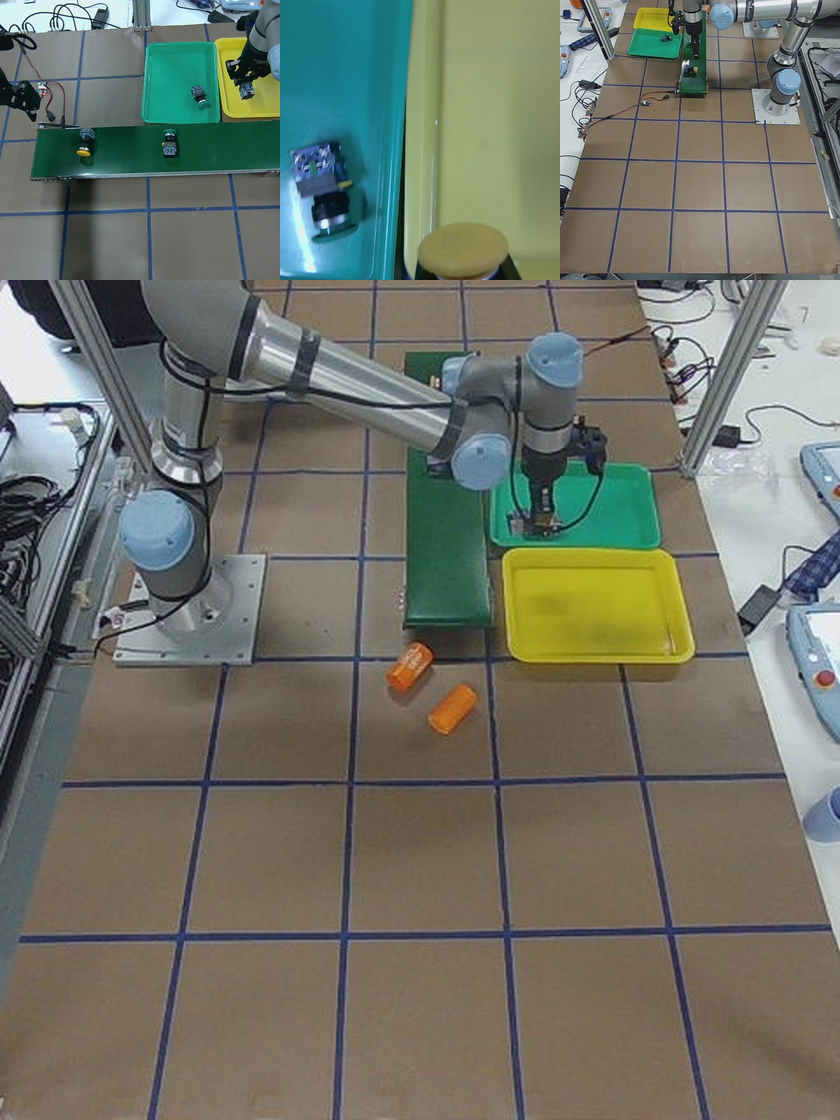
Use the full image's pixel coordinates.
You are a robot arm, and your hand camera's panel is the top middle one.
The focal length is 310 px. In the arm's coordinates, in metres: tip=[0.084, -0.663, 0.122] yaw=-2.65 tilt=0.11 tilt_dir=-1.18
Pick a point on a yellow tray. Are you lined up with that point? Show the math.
Yellow tray: at (526, 133)
Where the gripper would land: (463, 271)
Error right in the image ≈ 0.066 m
Error up in the image ≈ 0.078 m
Image right, in the arm's axes = (cos(yaw), sin(yaw)) = (cos(-2.65), sin(-2.65)) = (-0.882, -0.472)
Image up, in the arm's axes = (-sin(yaw), cos(yaw)) = (0.472, -0.882)
Move = error right × image right + error up × image up = 0.066 × (-0.882, -0.472) + 0.078 × (0.472, -0.882) = (-0.021, -0.100) m
Target = tip + move = (0.084, -0.663) + (-0.021, -0.100) = (0.063, -0.763) m
Distance to move = √((-0.021)² + (-0.100)²) = 0.102 m
Lined up (within 0.02 m)? 0.102 ≥ 0.02, so no
